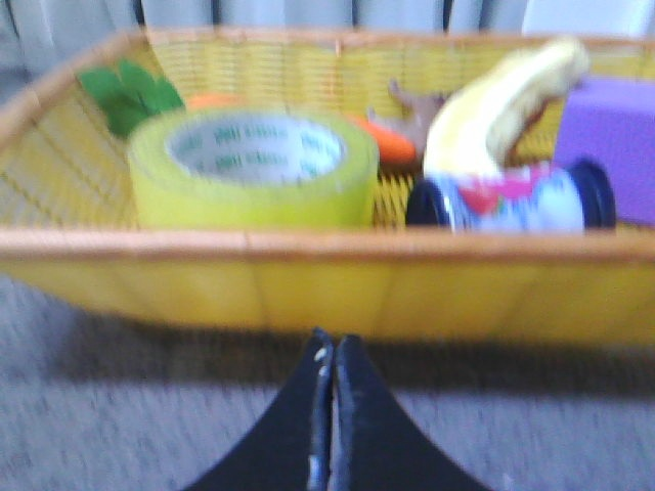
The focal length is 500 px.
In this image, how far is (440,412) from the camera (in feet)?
0.614

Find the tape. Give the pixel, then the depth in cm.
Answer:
(253, 169), 27.4 cm

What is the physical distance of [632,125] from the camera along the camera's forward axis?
26.2 cm

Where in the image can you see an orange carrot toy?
(384,143)

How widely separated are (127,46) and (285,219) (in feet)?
0.753

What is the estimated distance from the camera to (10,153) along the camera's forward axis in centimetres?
21.5

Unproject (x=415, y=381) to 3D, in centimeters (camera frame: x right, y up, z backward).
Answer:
(3.3, -5.8, -19.9)

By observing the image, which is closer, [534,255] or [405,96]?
[534,255]

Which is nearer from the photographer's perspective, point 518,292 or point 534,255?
point 534,255

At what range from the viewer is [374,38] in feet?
1.264

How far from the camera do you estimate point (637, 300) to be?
0.171 meters

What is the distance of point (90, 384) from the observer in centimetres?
19.0

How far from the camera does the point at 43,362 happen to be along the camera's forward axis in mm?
194

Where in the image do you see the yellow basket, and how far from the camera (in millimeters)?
(308,281), 165 millimeters

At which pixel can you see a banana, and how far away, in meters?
[491,107], 0.297 meters

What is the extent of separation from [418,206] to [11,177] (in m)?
0.174

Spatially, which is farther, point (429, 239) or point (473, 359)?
point (473, 359)

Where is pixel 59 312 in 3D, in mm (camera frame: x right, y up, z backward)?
(-116, -33, -217)

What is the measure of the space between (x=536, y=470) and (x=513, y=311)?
0.173ft

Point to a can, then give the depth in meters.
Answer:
(512, 199), 0.213 meters

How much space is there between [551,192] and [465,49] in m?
0.210

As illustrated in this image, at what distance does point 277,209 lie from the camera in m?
0.188

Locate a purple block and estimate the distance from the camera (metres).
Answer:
(609, 138), 0.271 metres
